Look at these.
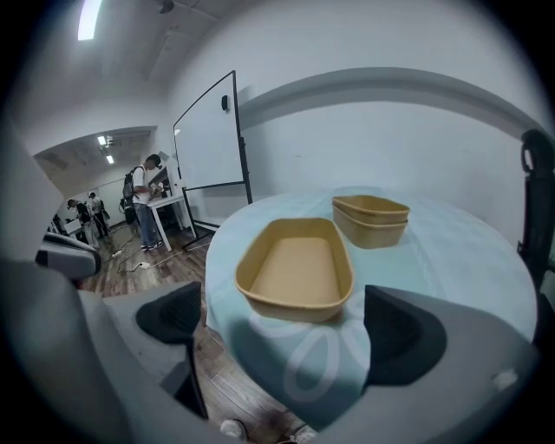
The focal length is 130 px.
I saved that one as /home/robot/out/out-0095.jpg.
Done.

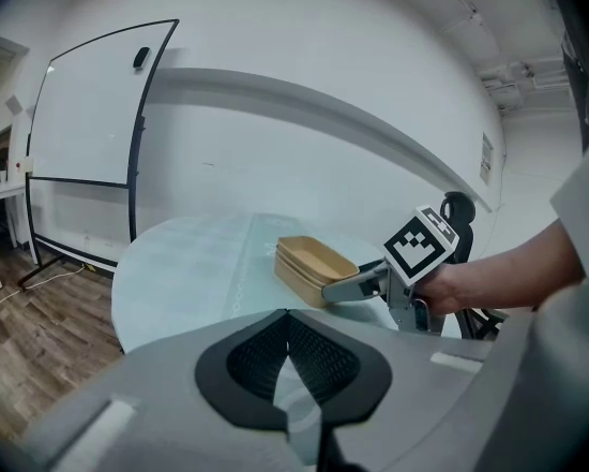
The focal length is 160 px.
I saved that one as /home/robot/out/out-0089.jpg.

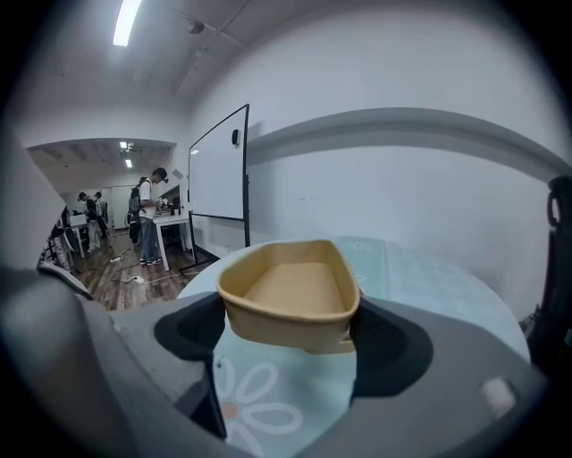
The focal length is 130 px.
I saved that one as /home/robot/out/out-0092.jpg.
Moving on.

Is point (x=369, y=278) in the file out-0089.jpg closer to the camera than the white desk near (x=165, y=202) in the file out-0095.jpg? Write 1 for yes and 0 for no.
1
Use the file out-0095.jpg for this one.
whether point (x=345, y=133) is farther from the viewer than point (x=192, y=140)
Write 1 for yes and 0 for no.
0
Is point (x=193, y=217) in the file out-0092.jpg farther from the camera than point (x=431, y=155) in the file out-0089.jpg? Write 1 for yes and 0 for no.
1
